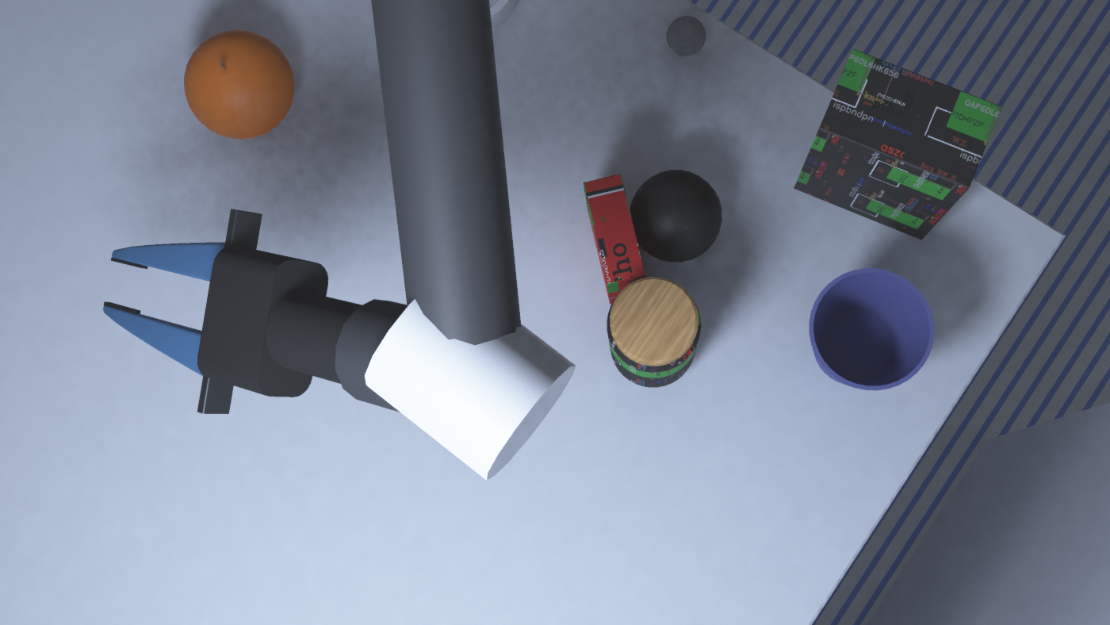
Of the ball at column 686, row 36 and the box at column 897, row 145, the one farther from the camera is the ball.
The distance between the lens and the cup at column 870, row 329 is 1001 mm.
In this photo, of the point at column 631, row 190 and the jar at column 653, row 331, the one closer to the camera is the jar at column 653, row 331.
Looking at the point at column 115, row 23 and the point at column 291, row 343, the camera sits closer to the point at column 291, row 343.
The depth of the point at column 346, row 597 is 997 mm.
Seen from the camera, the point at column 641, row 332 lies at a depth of 891 mm.
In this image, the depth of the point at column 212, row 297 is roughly 789 mm.
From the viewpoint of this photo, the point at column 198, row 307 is 1039 mm away.
